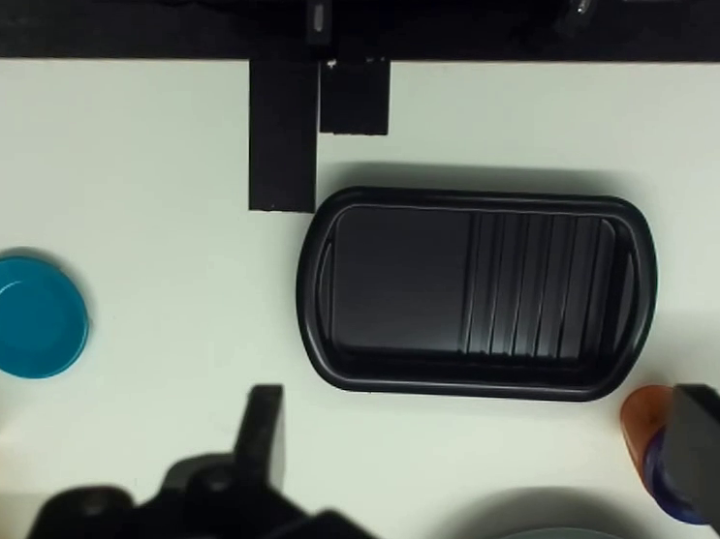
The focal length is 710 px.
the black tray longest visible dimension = 25.5 centimetres
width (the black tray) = 15.1 centimetres
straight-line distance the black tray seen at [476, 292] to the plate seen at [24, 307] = 35.3 centimetres
